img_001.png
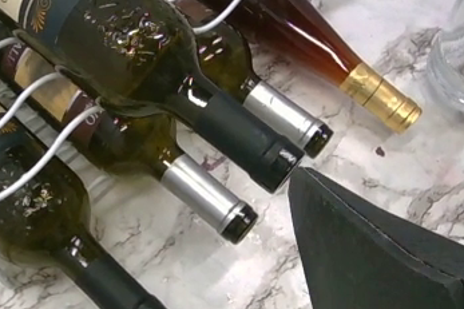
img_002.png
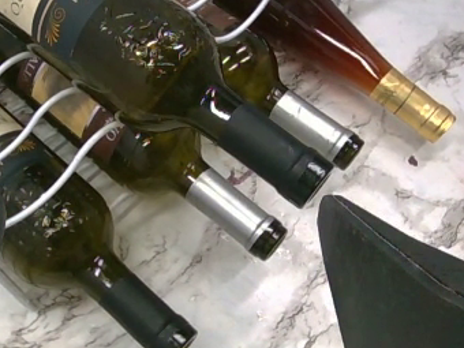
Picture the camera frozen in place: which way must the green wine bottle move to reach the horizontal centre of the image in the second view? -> right
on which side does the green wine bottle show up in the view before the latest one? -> left
